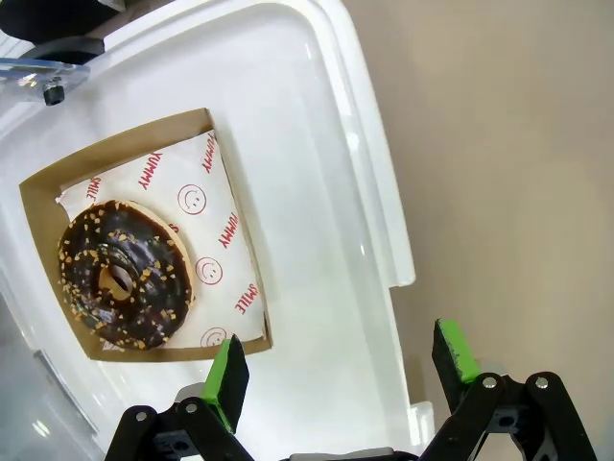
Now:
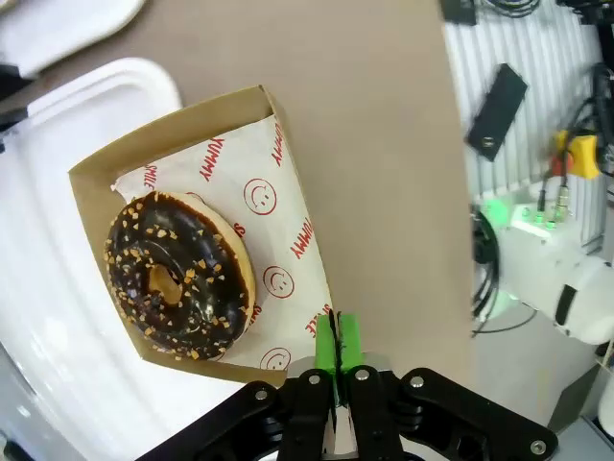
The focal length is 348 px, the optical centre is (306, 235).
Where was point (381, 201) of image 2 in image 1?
[585, 206]
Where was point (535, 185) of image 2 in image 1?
out of view
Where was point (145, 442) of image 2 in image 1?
out of view
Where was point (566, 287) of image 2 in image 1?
out of view
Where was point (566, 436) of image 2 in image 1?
out of view
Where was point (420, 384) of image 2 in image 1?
on the gripper
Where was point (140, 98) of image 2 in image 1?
[290, 26]
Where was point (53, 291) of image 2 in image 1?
hidden
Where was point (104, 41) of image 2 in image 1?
out of view
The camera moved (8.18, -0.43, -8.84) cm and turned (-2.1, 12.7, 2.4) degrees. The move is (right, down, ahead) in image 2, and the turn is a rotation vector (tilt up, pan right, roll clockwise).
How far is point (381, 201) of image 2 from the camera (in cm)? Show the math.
Match in image 1: (585, 206)
Lens distortion: too large to triangulate
Depth by eye ≈ 31.8 cm
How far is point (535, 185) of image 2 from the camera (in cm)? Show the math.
Match in image 1: out of view, so can't triangulate
Depth by eye ≈ 50.3 cm
